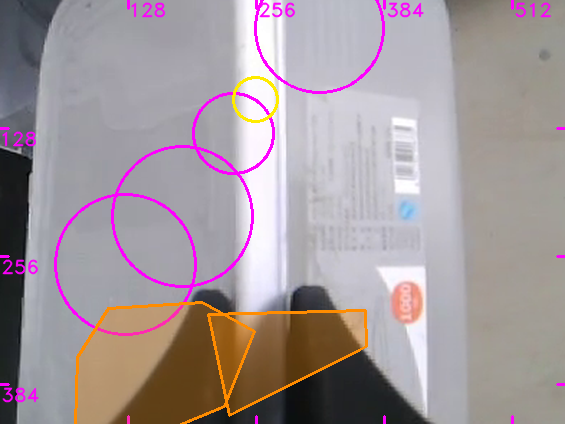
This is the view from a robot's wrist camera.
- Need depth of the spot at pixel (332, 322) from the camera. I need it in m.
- about 0.105 meters
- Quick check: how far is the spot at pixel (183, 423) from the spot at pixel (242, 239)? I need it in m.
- about 0.036 meters
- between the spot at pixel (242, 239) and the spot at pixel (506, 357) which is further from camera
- the spot at pixel (506, 357)
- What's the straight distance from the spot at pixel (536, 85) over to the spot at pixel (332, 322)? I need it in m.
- about 0.215 meters
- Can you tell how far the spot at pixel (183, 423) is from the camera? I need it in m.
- about 0.079 meters
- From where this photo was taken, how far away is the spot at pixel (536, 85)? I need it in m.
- about 0.286 meters
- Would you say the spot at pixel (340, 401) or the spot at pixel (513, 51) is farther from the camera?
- the spot at pixel (513, 51)
